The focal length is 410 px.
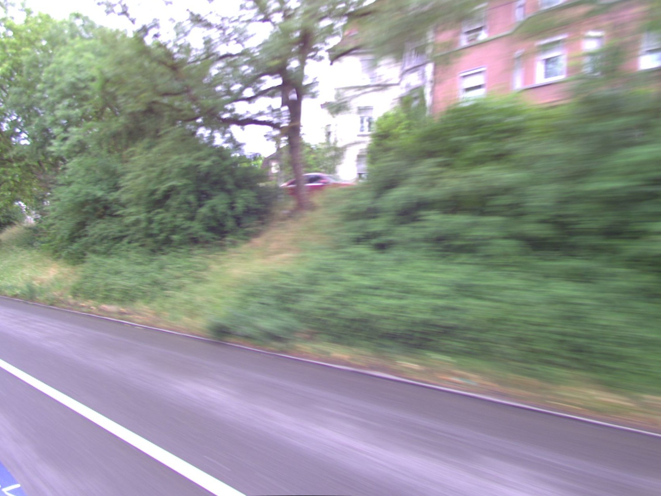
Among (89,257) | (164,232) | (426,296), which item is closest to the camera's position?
(426,296)

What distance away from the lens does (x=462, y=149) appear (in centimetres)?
795

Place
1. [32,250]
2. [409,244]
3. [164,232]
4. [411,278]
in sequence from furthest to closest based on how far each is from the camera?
[32,250] > [164,232] > [409,244] > [411,278]

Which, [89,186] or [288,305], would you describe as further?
[89,186]

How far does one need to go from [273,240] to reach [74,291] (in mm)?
6861

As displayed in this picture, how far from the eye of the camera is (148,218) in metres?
12.3

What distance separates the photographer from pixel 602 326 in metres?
4.83

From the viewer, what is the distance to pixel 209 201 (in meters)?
12.5

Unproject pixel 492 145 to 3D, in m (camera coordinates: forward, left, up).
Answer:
(7.47, -2.85, 1.77)

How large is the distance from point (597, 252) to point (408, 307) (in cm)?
255

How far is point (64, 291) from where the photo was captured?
13.0 meters

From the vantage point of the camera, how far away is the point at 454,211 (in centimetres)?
754

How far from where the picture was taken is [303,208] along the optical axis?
1271 cm

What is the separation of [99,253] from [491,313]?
1439cm

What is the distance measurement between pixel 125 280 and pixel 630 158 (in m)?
11.7

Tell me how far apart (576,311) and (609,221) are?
1.19 m

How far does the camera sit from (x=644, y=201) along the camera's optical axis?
5223mm

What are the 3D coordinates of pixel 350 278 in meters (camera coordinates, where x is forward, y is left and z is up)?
(6.94, -0.33, -0.50)

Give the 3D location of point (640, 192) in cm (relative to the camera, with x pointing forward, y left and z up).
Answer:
(527, -376, 65)

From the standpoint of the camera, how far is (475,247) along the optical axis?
21.8ft

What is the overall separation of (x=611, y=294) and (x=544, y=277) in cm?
80

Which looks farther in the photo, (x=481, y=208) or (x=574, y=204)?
(x=481, y=208)

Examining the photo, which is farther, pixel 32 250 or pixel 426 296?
pixel 32 250
